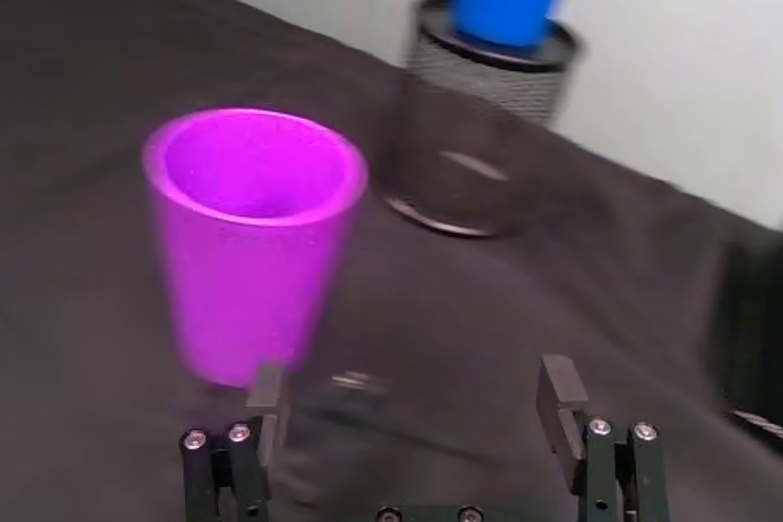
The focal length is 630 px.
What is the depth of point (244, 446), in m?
0.133
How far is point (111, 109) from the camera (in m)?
0.360
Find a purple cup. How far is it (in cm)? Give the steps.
Pixel: (255, 187)
Edges: (243, 109), (291, 365)
Size in the image = sqrt((291 - 243)**2 + (365 - 109)**2) = 260 px
True size ~ 9.1 cm
Distance = focal length * true size / size in the image = 630 * 9.1 / 260 = 22.1 cm
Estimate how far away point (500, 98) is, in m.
0.274
